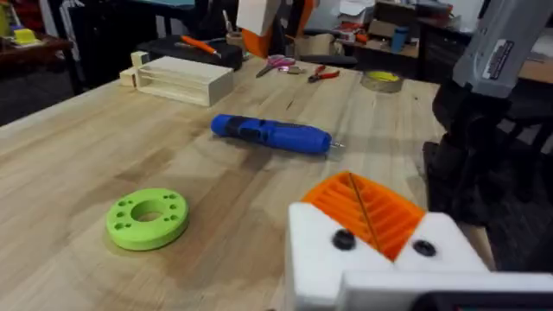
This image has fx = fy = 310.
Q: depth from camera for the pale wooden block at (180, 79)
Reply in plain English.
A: From the lens, the pale wooden block at (180, 79) is about 670mm away.
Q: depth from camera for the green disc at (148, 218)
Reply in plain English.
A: From the lens, the green disc at (148, 218) is about 376mm away.
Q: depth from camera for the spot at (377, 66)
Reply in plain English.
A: From the lens, the spot at (377, 66) is about 2277mm away.
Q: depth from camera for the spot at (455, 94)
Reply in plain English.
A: From the lens, the spot at (455, 94) is about 398mm away.
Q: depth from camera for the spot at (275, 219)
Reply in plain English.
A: From the lens, the spot at (275, 219) is about 395mm away.
